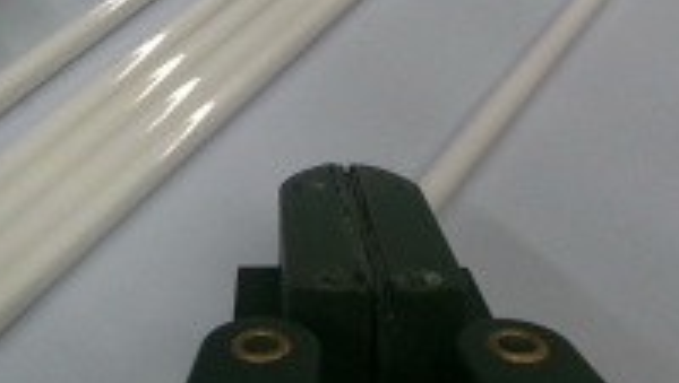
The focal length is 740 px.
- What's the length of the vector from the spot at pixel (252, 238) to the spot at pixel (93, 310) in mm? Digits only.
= 28
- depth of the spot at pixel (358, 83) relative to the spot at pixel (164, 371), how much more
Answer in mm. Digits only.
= 22
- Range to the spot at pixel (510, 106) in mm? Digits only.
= 132
